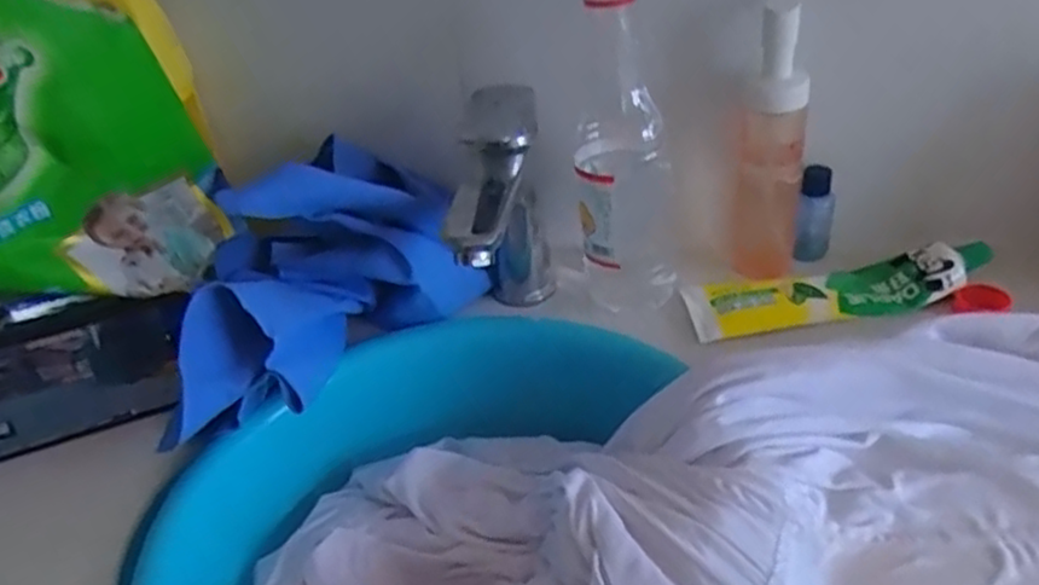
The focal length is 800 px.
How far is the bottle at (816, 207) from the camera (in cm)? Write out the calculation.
Edges: (821, 164), (808, 262)
True span ≈ 7.2 cm
Span in the image = √((821 − 808)² + (262 − 164)²) = 99 px
Depth = focal length × true span ÷ span in the image = 800 × 7.2 ÷ 99 = 58.2 cm
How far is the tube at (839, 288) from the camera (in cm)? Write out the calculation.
Edges: (688, 311), (992, 258)
True span ≈ 21.2 cm
Span in the image = √((992 − 688)² + (311 − 258)²) = 309 px
Depth = focal length × true span ÷ span in the image = 800 × 21.2 ÷ 309 = 54.9 cm
